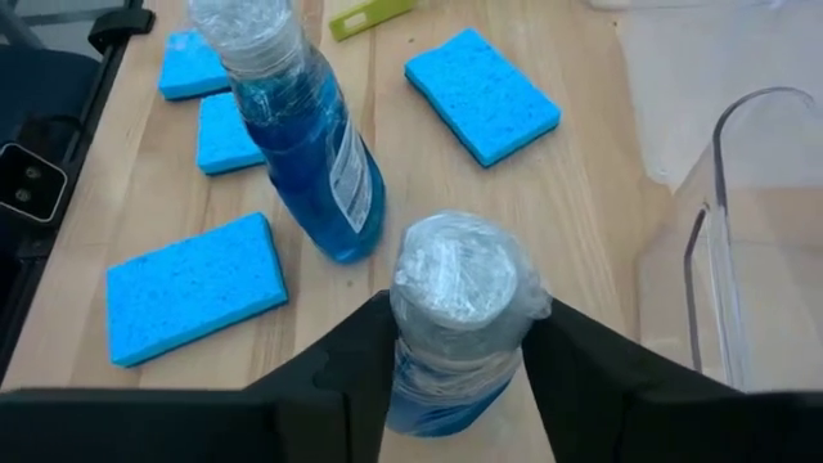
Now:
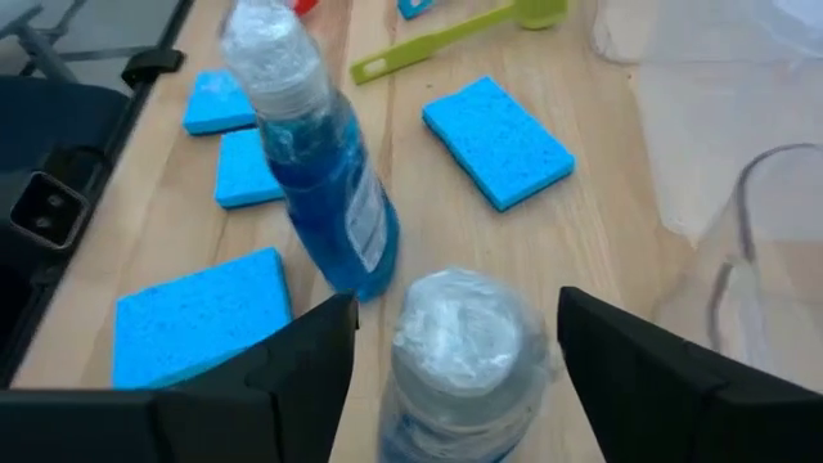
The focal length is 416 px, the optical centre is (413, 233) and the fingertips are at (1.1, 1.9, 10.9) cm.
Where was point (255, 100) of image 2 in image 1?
[226, 59]
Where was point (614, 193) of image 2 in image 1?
[598, 145]
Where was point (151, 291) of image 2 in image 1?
[140, 260]
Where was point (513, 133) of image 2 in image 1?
[498, 86]
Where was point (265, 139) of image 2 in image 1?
[240, 100]
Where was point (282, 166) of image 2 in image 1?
[260, 128]
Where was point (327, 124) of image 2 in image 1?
[302, 82]
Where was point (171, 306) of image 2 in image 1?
[162, 274]
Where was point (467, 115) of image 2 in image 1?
[451, 69]
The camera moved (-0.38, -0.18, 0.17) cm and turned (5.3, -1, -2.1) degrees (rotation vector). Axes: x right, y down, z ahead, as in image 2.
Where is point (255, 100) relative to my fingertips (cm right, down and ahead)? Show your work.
Match in image 1: (226, 59)
Lens distortion: small
Corrected for the turn = (226, 59) rotated by (-5.3, 1, 2.1) degrees = (246, 97)
Disparity in x = 246 − 255 = -9 px, too small to triangulate
Depth by eye ≈ 14.0 cm
Right of the camera = (x − centre x) × depth / focal length = (255 − 413) × 14.0 / 416 = -5.3 cm
Down from the camera = (y − centre y) × depth / focal length = (100 − 233) × 14.0 / 416 = -4.5 cm
Offset = (right, down, depth) − fingertips = (-5.3, -4.5, 14.0) − (1.1, 1.9, 10.9) = (-6.4, -6.4, 3.1) cm
Would the fingertips close on that exact spot? no
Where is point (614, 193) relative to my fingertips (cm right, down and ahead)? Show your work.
Match in image 1: (598, 145)
Lens distortion: small
Corrected for the turn = (598, 145) rotated by (-5.3, 1, 2.1) degrees = (606, 191)
Disparity in x = 606 − 614 = -8 px, too small to triangulate
Depth by eye ≈ 28.0 cm
Right of the camera = (x − centre x) × depth / focal length = (614 − 413) × 28.0 / 416 = 13.5 cm
Down from the camera = (y − centre y) × depth / focal length = (193 − 233) × 28.0 / 416 = -2.7 cm
Offset = (right, down, depth) − fingertips = (13.5, -2.7, 28.0) − (1.1, 1.9, 10.9) = (12.4, -4.6, 17.1) cm
Would the fingertips close on that exact spot? no
